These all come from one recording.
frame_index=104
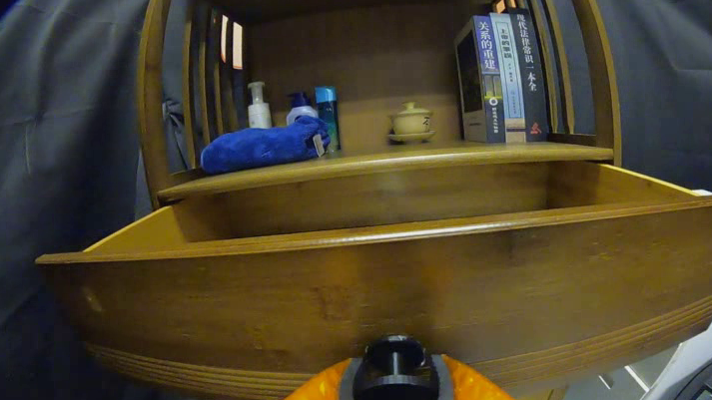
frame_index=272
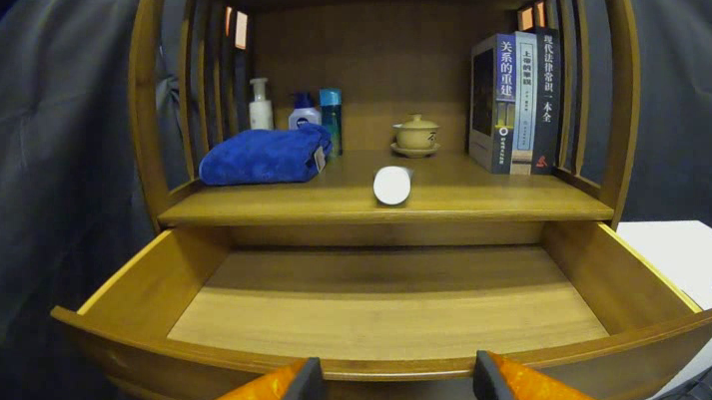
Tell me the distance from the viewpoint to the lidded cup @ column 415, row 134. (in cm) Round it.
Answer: About 59 centimeters
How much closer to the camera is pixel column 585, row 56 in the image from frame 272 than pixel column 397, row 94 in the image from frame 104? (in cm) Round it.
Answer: 37 centimeters
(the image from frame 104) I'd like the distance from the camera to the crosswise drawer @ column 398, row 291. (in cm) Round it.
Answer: About 14 centimeters
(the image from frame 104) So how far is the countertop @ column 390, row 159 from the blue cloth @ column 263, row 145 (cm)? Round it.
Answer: About 22 centimeters
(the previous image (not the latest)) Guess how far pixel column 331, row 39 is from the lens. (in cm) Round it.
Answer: About 69 centimeters
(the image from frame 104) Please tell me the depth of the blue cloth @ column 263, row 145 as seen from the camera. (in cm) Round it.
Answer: About 48 centimeters
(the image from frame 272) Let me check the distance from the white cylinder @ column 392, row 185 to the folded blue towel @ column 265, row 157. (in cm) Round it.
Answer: About 21 centimeters
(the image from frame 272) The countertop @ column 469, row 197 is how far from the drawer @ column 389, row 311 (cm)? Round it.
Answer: About 19 centimeters
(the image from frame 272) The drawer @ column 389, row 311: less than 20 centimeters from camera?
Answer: No
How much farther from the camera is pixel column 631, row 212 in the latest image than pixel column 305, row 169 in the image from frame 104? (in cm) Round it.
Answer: 61 centimeters
